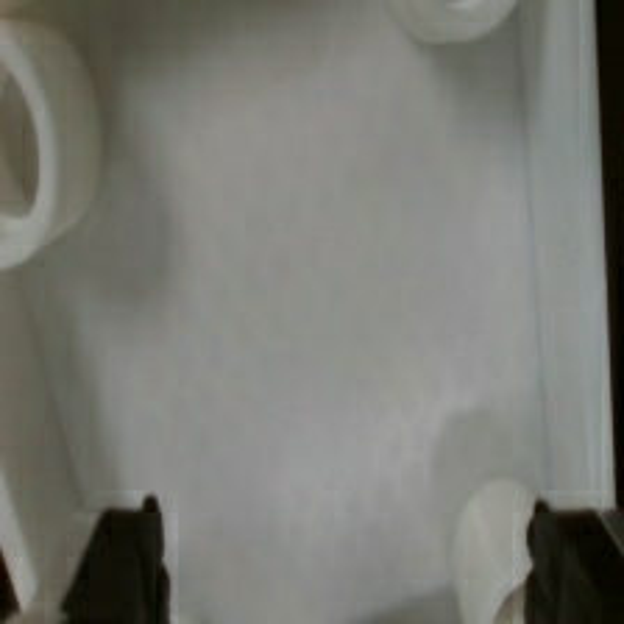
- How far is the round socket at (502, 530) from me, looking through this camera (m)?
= 0.142
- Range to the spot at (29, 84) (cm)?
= 10.4
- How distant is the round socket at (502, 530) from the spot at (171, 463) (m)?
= 0.109
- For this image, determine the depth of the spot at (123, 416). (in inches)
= 5.6
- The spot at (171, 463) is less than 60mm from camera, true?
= No
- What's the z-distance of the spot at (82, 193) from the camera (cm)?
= 12.3
